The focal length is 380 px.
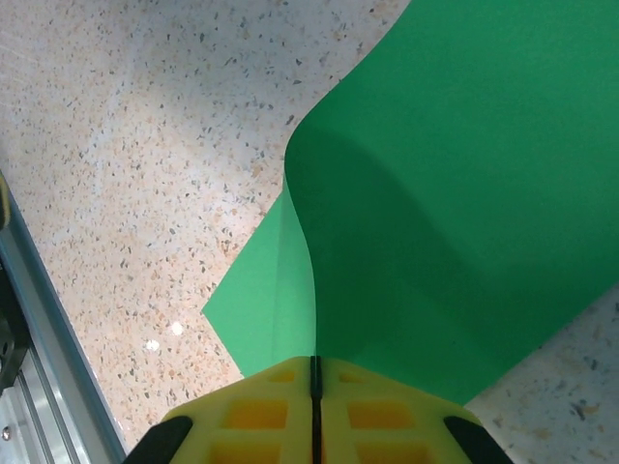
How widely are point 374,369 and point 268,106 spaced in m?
0.106

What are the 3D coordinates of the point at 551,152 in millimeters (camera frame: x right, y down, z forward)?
(61, -21, 95)

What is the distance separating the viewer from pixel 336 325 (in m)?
0.127

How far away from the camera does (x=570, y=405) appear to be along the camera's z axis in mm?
91

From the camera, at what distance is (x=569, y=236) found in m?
0.092

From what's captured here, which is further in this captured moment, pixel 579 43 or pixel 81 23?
pixel 81 23

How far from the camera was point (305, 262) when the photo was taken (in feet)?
0.448

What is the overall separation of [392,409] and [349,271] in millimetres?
60

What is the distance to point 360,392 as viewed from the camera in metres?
0.070

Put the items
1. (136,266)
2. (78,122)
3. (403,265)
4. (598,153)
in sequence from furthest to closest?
1. (78,122)
2. (136,266)
3. (403,265)
4. (598,153)

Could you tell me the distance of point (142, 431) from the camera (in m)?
0.191

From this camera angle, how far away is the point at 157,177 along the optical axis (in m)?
0.193

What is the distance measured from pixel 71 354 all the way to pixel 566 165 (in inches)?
11.18

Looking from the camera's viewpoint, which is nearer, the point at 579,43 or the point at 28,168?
the point at 579,43

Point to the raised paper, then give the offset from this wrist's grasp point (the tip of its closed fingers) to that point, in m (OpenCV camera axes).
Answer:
(445, 212), offset (0.037, -0.041, 0.016)

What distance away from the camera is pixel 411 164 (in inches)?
4.55

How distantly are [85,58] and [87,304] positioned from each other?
0.159 meters

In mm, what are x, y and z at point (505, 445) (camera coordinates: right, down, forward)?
(51, 55, 99)
